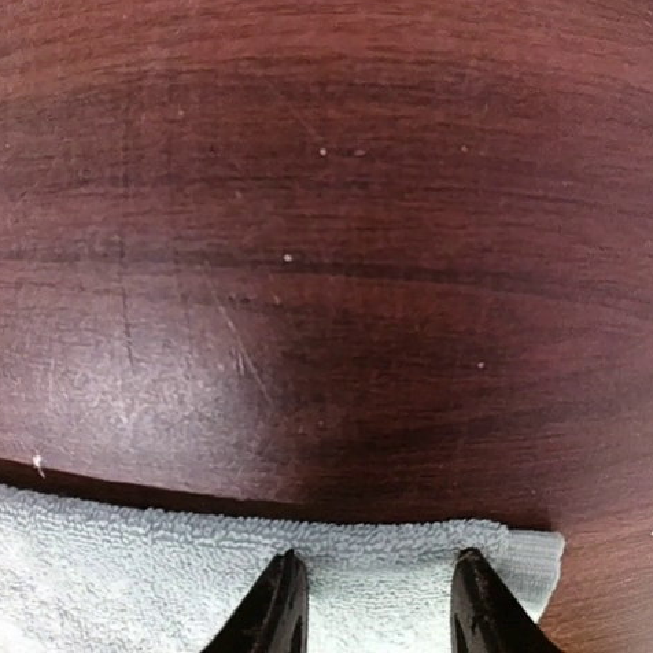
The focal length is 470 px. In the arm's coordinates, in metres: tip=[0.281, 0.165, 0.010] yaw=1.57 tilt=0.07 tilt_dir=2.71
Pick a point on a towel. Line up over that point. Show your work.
Towel: pixel (33, 571)
Where the gripper would land: (379, 569)
Gap right in the picture ≈ -0.093 m
Gap up in the picture ≈ -0.010 m
Picture right, in the arm's axes = (cos(yaw), sin(yaw)) = (cos(1.57), sin(1.57)) = (0.001, 1.000)
Picture up, in the arm's axes = (-sin(yaw), cos(yaw)) = (-1.000, 0.001)
Move = gap right × picture right + gap up × picture up = -0.093 × (0.001, 1.000) + (-0.010) × (-1.000, 0.001) = (0.010, -0.093) m
Target = tip + move = (0.281, 0.165) + (0.010, -0.093) = (0.291, 0.072) m
Length of the move = √(0.010² + (-0.093)²) = 0.094 m
Lined up to begin with (within 0.02 m)? 0.094 ≥ 0.02, so no
